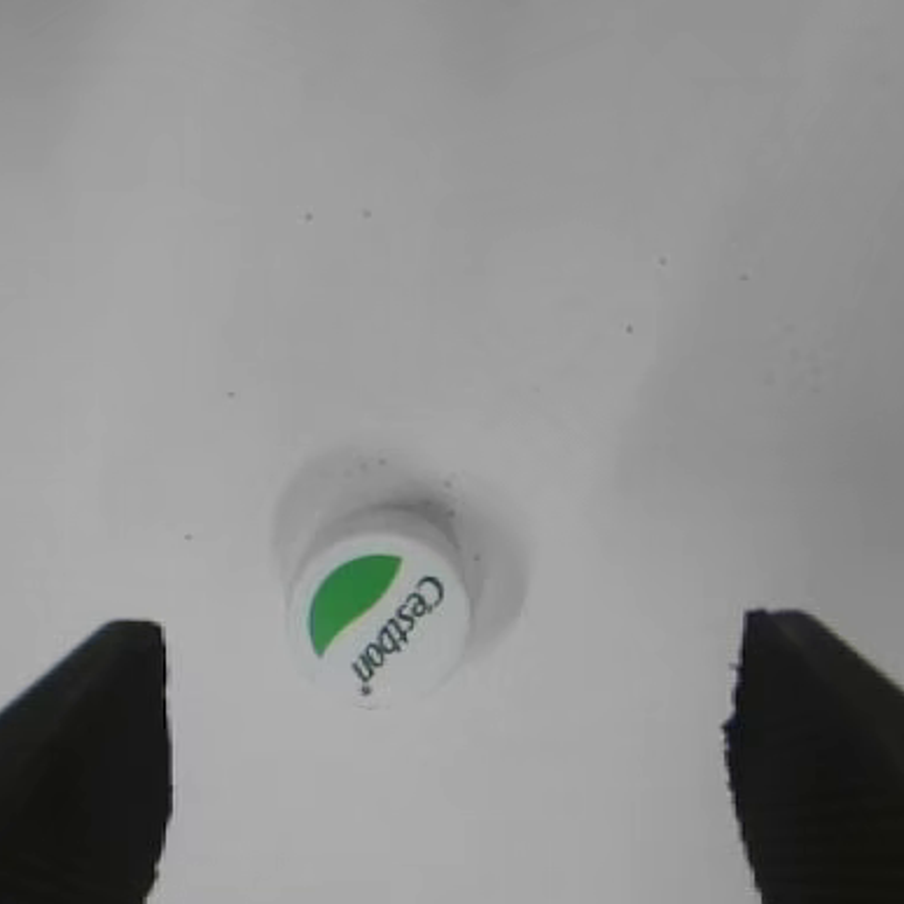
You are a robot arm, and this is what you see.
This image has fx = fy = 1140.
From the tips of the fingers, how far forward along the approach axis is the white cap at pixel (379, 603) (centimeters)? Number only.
6.1

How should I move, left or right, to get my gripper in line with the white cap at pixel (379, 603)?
left

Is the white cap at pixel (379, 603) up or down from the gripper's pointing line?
down

